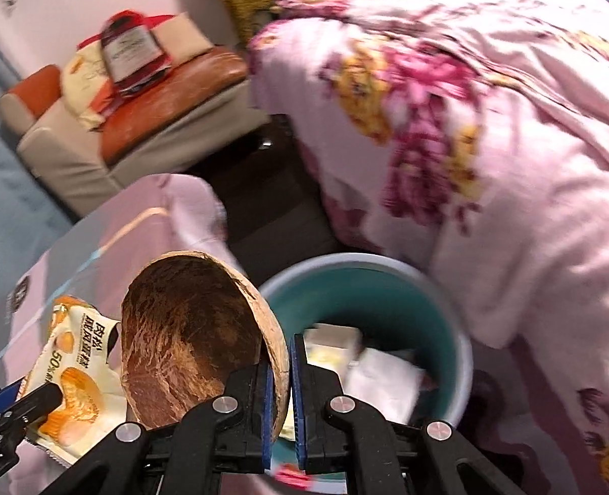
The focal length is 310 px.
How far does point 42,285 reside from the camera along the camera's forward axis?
39.9 cm

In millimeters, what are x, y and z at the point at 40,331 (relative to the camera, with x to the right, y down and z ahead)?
(-399, 122, 333)

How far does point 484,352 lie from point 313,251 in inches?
26.69

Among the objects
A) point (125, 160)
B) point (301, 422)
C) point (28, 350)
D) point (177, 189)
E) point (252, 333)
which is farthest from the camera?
point (125, 160)

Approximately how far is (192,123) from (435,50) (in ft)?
3.128

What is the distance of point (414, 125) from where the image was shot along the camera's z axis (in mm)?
260

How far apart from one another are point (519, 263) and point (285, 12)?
2.405ft

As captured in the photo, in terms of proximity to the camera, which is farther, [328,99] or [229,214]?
[229,214]

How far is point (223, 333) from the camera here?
0.149 m

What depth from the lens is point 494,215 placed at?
0.201 metres

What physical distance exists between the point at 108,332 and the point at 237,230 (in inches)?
37.90

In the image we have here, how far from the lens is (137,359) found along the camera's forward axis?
134mm

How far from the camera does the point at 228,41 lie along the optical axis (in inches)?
53.69

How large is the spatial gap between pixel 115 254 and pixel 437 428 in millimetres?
418

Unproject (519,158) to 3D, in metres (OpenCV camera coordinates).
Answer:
(0.158, -0.067, 0.181)

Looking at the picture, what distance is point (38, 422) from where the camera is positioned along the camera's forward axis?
12.8 centimetres

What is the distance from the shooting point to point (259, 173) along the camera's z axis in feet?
4.109

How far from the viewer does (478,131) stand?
0.687ft

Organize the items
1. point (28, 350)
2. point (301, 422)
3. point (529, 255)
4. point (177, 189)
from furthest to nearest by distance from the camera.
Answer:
point (177, 189)
point (28, 350)
point (529, 255)
point (301, 422)

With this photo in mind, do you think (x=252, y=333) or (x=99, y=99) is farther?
(x=99, y=99)

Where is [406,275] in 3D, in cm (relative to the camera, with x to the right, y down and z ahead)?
(10.2, 2.7, 29.8)

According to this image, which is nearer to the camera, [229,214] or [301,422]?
[301,422]

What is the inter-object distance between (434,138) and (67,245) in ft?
1.877
